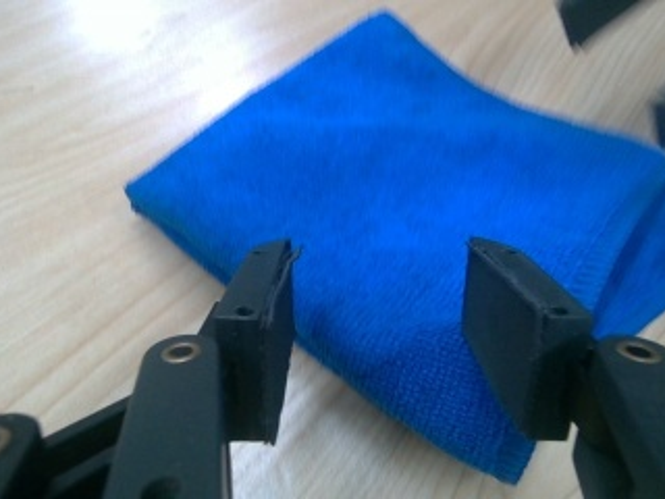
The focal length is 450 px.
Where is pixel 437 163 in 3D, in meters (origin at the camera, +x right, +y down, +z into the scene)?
(0.040, -0.033, 0.171)

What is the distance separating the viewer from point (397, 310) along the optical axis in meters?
0.114

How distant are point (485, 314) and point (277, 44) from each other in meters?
0.221

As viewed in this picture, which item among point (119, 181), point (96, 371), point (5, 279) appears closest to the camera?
point (96, 371)

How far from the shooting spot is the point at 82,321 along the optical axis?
15.7 cm

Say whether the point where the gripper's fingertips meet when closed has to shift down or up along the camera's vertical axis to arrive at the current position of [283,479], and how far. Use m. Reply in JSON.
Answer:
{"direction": "down", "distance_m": 0.058}

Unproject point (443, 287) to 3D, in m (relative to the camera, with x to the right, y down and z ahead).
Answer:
(0.030, 0.010, 0.122)

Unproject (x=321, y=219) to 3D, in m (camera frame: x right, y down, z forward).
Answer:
(-0.004, -0.010, 0.154)

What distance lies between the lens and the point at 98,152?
0.676 feet

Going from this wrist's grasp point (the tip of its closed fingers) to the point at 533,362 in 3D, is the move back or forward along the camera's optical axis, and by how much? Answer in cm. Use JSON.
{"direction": "back", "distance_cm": 4.1}

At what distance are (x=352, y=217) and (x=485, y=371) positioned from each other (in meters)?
0.077

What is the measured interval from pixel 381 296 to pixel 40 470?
8.2 cm

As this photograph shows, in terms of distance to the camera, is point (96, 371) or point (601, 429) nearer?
point (601, 429)

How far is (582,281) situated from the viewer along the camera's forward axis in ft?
0.400

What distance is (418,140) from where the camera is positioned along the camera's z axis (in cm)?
17.7

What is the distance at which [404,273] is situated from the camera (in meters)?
0.128

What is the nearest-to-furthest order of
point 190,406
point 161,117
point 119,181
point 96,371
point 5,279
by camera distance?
point 190,406
point 96,371
point 5,279
point 119,181
point 161,117

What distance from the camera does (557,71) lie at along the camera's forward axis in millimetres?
240

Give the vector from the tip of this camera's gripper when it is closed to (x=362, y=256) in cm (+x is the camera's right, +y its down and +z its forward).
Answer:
(-0.1, -0.5, 2.3)

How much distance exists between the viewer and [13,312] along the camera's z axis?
0.520 ft

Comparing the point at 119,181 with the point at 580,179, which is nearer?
the point at 580,179

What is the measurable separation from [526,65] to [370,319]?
201 millimetres

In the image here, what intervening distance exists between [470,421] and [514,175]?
104 mm

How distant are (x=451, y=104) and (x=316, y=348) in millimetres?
126

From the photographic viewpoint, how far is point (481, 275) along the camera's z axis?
92 millimetres

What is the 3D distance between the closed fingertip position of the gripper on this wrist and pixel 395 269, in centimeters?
1.9
